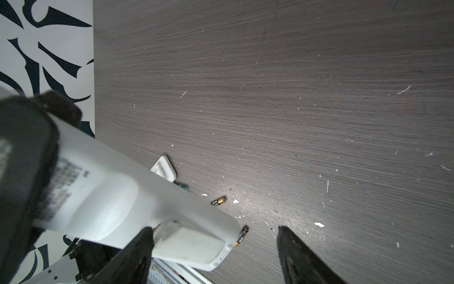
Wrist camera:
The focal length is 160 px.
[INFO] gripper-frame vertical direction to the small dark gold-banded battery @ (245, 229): down
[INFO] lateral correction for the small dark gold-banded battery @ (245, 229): 5.6cm to the right
